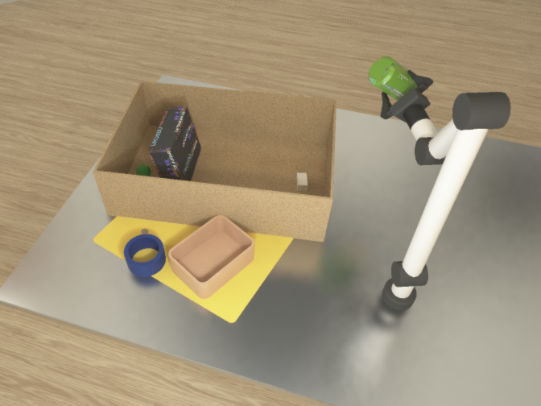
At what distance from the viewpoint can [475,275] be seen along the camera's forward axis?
1.198 meters

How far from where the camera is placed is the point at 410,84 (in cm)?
106.8

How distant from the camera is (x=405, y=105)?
1021 mm

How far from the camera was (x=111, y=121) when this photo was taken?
8.568 ft

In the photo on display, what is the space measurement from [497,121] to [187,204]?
74.0 centimetres

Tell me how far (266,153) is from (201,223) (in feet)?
1.138

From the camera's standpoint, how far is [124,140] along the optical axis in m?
1.313

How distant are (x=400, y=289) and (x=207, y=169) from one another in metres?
0.658

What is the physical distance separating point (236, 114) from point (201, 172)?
0.221 metres

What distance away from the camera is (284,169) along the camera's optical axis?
141.4cm

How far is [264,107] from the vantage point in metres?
1.421

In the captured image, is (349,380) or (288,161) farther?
(288,161)

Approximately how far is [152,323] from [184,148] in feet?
1.632

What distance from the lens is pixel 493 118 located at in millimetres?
725

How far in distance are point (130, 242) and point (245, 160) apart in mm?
457

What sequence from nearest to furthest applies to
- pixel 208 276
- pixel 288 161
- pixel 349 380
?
pixel 349 380 → pixel 208 276 → pixel 288 161

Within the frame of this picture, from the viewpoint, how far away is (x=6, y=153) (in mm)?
2401

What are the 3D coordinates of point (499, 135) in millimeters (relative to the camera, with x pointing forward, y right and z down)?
(2667, 1284, -378)

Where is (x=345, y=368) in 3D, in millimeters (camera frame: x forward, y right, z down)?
(1020, 163, 361)

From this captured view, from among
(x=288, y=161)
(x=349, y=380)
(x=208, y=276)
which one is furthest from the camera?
(x=288, y=161)

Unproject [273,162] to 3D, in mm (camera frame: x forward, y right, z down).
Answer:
(1433, 8, -126)

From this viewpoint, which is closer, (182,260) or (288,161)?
(182,260)
